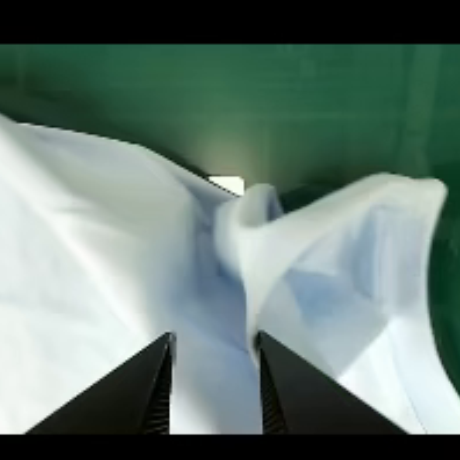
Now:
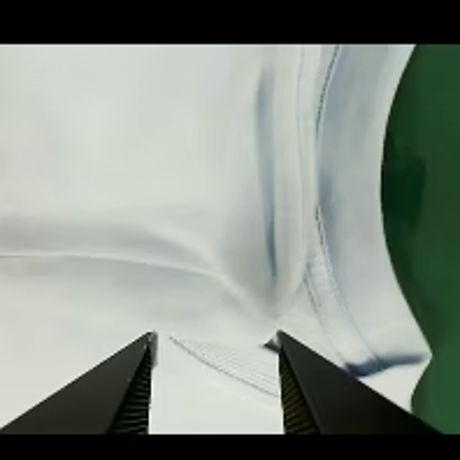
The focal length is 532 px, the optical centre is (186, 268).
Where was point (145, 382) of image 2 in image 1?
on the gripper
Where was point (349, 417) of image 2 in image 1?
on the gripper
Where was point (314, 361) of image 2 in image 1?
on the gripper
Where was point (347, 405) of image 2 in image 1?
on the gripper
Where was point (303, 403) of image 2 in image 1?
on the gripper
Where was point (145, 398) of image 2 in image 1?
on the gripper
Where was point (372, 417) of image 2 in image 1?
on the gripper
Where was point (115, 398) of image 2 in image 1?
on the gripper
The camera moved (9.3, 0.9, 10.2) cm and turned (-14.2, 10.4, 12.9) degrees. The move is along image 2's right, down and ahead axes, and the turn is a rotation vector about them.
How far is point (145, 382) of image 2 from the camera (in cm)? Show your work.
In image 1: it moves with the camera, so can't triangulate
Depth by eye ≈ 14.7 cm
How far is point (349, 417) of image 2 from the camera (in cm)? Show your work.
In image 1: it moves with the camera, so can't triangulate
Depth by eye ≈ 11.2 cm
